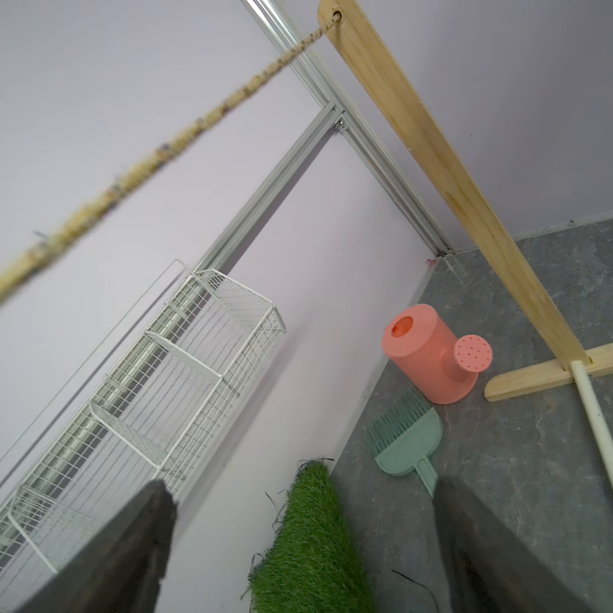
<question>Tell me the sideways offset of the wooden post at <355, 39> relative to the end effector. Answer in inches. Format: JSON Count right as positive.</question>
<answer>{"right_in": 1.7}</answer>
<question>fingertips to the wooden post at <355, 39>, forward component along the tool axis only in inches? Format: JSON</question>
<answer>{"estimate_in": 9.5}</answer>
